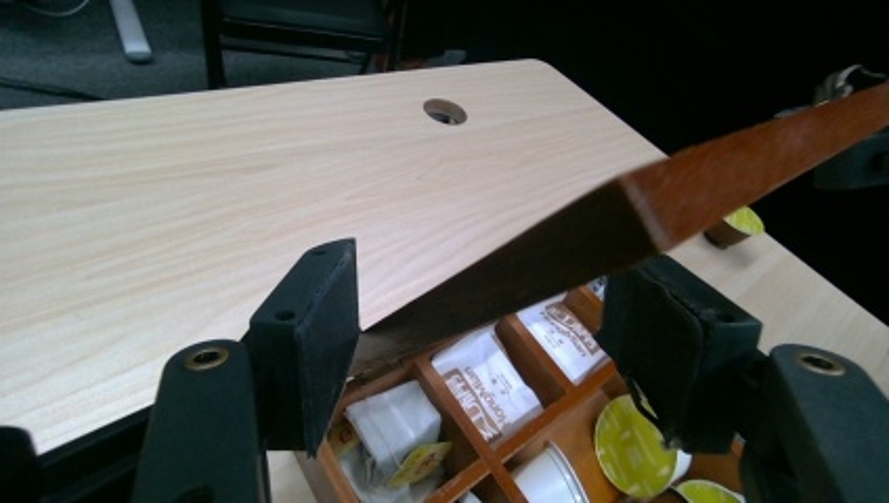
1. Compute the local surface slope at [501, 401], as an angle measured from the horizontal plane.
around 7°
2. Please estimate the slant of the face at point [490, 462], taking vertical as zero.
around 87°
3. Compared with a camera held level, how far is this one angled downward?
around 45°
